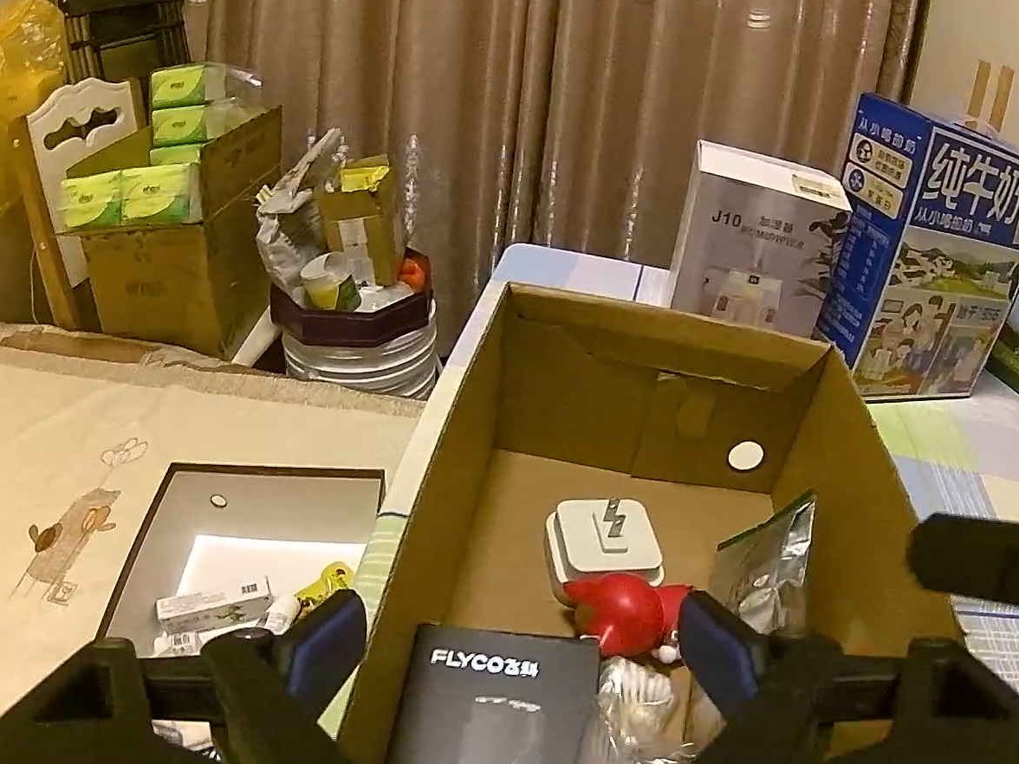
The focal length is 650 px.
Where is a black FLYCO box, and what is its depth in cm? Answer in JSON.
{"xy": [499, 702], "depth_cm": 24.3}
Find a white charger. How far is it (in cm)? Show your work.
Pixel: (605, 542)
Opposite edges: (548, 550), (655, 536)
Size in the image = sqrt((655 - 548)**2 + (550 - 536)**2) = 108 px
Real size ~ 6.3 cm
Distance = focal length * real size / size in the image = 650 * 6.3 / 108 = 37.9 cm
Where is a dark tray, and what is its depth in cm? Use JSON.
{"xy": [135, 553], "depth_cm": 54.3}
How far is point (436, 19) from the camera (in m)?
1.28
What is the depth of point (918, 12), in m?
1.03
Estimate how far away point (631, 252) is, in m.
1.56
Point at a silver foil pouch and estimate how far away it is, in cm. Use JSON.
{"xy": [771, 563], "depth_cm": 30.4}
